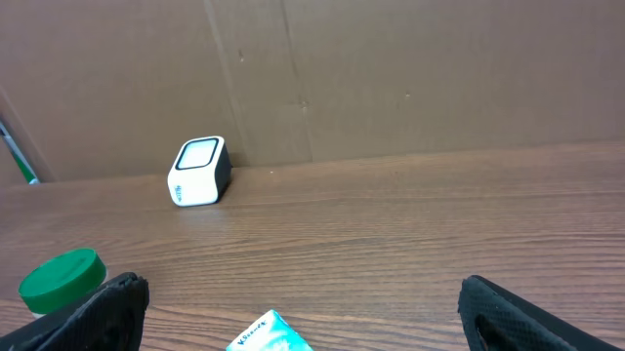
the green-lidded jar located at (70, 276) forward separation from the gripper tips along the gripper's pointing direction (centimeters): 16
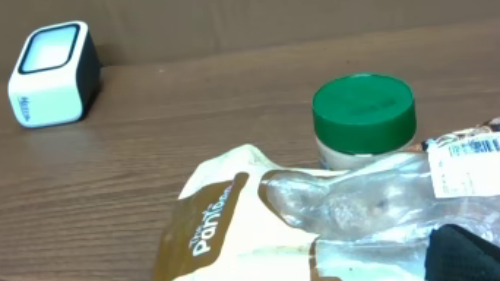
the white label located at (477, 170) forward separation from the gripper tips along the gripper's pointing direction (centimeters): 12
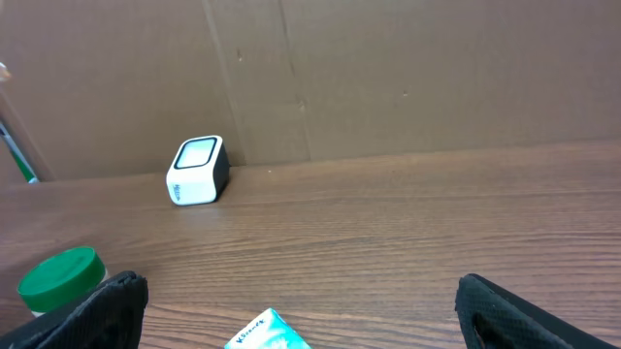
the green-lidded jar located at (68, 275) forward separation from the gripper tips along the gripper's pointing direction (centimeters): 16
